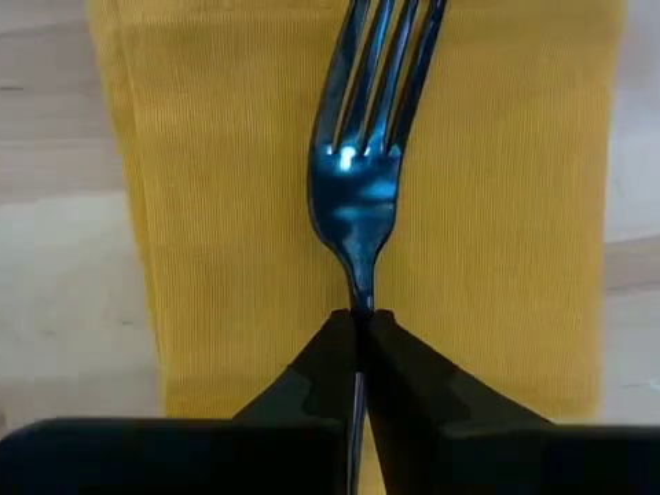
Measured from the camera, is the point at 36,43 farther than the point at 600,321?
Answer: no
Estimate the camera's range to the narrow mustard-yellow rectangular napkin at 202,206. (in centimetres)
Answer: 11.7 centimeters
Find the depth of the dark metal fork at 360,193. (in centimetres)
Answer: 10.8 centimeters
